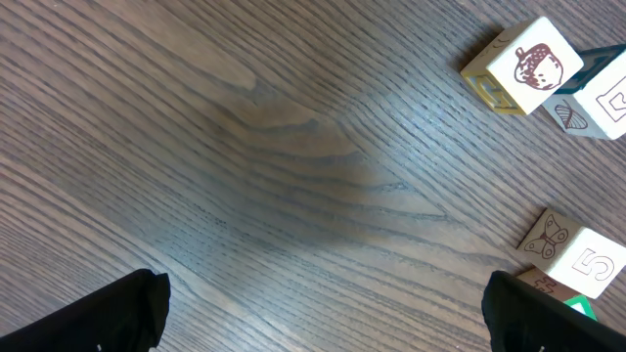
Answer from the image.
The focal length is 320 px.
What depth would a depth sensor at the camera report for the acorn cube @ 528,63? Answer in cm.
The camera is separated from the acorn cube @ 528,63 by 13.8cm.

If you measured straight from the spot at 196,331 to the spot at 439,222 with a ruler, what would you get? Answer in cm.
The real-world distance between the spot at 196,331 and the spot at 439,222 is approximately 17.2cm.

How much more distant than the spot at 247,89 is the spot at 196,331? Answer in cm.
From the viewpoint, the spot at 196,331 is farther than the spot at 247,89 by approximately 3.6cm.

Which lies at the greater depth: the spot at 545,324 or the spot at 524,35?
Ranking the spot at 545,324 and the spot at 524,35 by depth, the farther comes out as the spot at 524,35.

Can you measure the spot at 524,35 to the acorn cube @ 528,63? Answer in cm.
The distance separating the spot at 524,35 and the acorn cube @ 528,63 is roughly 1.2cm.

